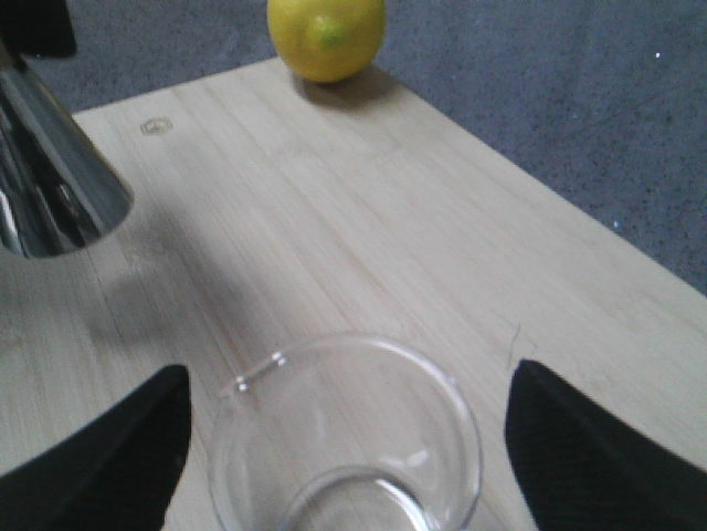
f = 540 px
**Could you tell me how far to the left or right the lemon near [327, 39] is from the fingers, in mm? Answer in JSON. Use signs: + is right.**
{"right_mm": -13}

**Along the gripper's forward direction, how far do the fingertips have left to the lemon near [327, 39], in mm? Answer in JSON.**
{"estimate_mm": 193}

